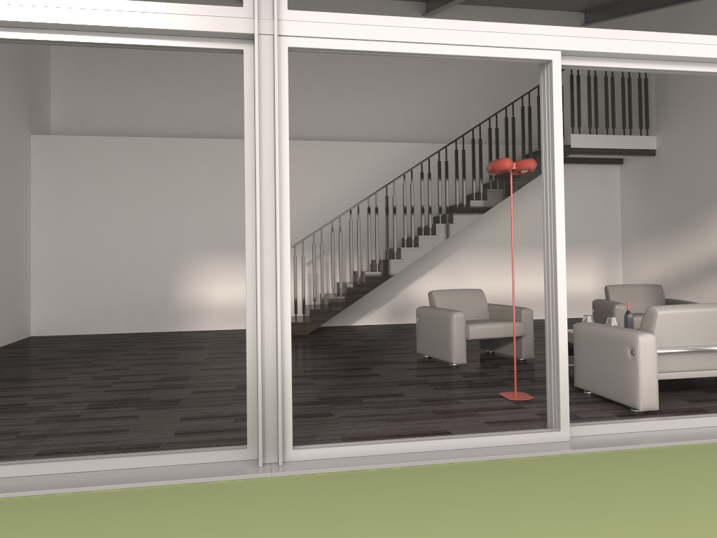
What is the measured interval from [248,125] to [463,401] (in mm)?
2579

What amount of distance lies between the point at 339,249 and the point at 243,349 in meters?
2.27

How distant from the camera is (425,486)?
2.86 metres

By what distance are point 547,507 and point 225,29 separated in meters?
2.71

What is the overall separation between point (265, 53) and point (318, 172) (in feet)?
22.4

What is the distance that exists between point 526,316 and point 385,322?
4.11 metres

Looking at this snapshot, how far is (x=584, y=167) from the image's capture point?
430 inches

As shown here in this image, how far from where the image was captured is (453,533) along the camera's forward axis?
2365 mm

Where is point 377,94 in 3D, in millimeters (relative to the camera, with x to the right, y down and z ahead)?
(351, -2730, 11294)

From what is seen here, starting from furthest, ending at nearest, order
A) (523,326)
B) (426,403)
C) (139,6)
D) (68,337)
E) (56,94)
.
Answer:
(56,94) > (68,337) > (523,326) > (426,403) > (139,6)

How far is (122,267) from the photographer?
945 cm

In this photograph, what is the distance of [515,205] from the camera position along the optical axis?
1066 cm

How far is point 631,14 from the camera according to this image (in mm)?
10536

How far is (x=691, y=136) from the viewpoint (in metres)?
9.27

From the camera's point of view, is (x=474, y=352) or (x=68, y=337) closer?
(x=474, y=352)

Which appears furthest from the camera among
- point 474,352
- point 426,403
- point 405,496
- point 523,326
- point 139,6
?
point 474,352

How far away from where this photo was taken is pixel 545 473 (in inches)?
119

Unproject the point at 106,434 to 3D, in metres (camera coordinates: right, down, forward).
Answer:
(-1.55, 1.16, 3.81)

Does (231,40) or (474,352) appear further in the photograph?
(474,352)

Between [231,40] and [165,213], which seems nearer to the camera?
[231,40]

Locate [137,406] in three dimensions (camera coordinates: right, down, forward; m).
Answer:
(-1.62, 1.18, 4.55)

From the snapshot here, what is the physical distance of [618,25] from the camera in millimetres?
11029

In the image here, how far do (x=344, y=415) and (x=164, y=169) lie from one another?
657cm
